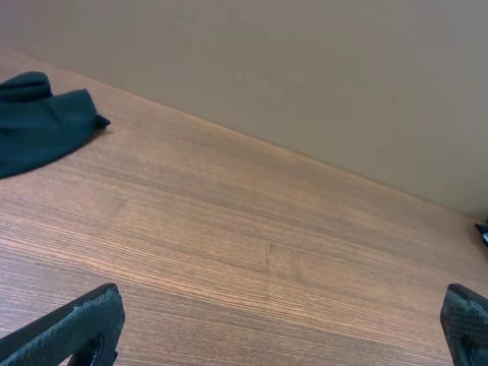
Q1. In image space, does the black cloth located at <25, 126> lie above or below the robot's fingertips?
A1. The black cloth located at <25, 126> appears above the robot's fingertips in the picture.

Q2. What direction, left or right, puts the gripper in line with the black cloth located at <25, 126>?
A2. Left, no doubt.

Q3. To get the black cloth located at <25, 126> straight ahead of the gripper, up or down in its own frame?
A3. It's down.

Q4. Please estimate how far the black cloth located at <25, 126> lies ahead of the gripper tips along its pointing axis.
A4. Something like 11.1 in.

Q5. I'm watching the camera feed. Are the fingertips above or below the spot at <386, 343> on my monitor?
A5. In the camera image, the fingertips are above the spot at <386, 343>.

